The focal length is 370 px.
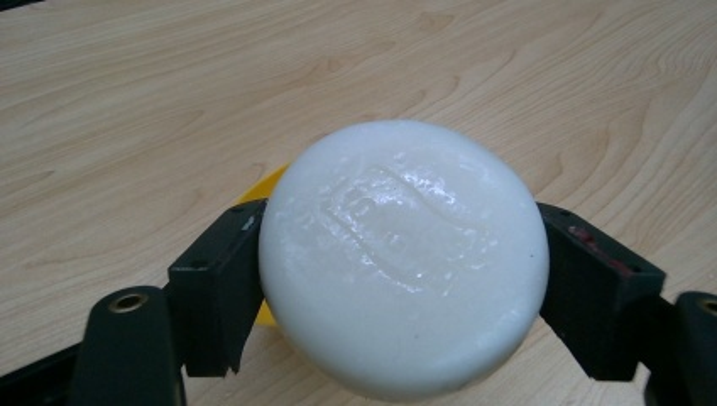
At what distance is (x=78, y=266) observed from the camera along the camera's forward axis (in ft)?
0.659

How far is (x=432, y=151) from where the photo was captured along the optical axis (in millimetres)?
82

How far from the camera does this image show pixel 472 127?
265 mm

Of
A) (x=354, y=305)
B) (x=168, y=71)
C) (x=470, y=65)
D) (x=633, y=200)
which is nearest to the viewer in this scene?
(x=354, y=305)

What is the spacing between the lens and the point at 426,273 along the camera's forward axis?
0.072m

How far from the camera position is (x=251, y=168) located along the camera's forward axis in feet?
0.780

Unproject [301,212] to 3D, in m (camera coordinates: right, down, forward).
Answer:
(-0.012, 0.002, 0.078)

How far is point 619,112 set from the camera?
0.282 metres

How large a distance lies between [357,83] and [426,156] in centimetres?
21.4

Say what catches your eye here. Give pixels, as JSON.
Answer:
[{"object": "bowl", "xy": [269, 188]}]

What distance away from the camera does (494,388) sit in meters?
0.185

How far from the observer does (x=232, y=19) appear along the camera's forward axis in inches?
12.05

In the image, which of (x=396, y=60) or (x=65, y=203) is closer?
(x=65, y=203)

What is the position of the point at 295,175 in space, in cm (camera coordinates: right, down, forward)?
(-1.4, -0.6, 8.3)

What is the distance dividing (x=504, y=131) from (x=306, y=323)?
0.786 ft

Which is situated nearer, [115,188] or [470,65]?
[115,188]

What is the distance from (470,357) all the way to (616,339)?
2.8 cm
